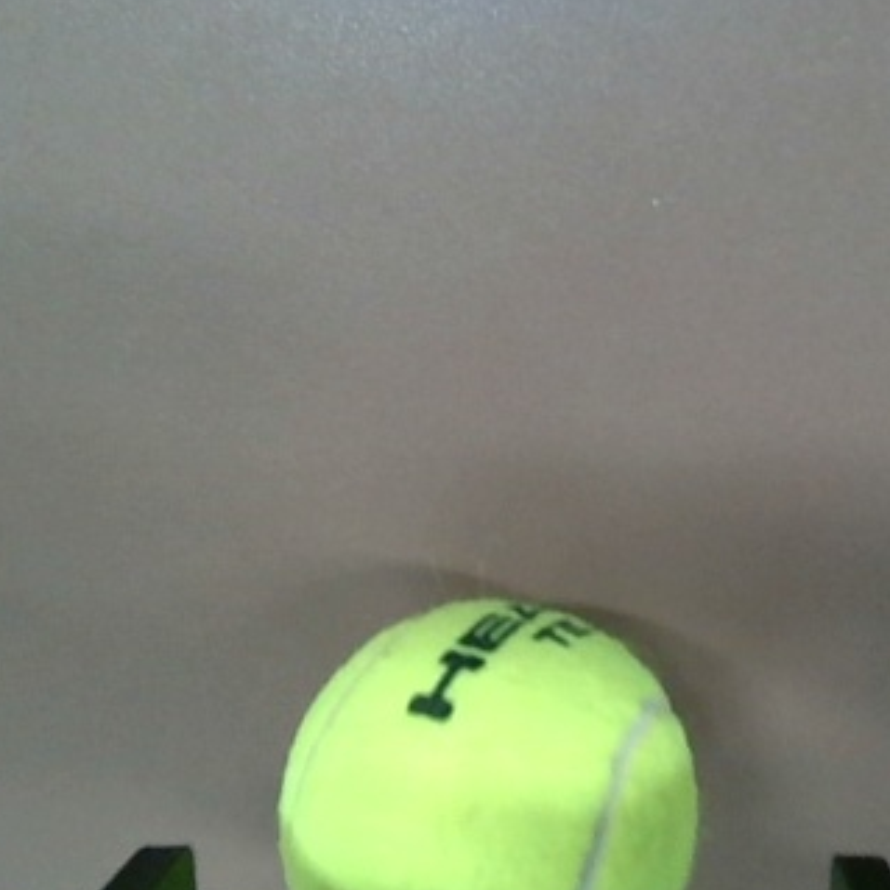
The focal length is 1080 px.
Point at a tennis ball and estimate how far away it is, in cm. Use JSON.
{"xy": [489, 785], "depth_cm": 14.1}
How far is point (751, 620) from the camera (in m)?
0.195
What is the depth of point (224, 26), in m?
0.181
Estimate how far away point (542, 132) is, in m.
0.180
